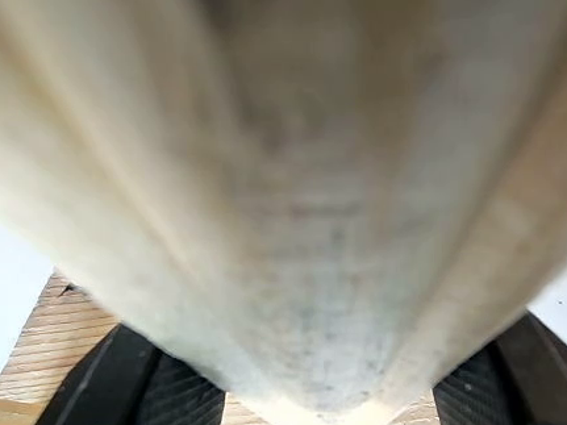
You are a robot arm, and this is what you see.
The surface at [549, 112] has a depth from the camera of 4.0 centimeters.
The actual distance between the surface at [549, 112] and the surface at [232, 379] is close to 6.3 centimeters.
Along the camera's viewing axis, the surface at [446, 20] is 3.6 centimeters out.
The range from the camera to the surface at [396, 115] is 4.0 centimeters.
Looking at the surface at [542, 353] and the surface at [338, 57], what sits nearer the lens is the surface at [338, 57].
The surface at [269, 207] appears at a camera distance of 4.6 centimeters.
